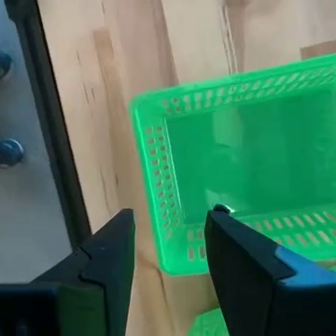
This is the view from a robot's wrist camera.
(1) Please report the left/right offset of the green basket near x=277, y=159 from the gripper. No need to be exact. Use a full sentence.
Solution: Compared with the fingertips, the green basket near x=277, y=159 sits off to the side by 0.09 m right.
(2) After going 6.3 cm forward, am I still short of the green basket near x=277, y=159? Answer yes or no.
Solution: Yes
